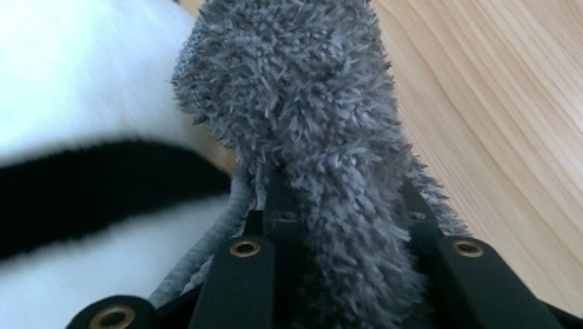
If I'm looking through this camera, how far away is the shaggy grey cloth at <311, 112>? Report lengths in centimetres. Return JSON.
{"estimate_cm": 8.5}
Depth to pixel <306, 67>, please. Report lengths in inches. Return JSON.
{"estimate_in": 3.5}
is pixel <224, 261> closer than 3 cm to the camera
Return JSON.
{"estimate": false}
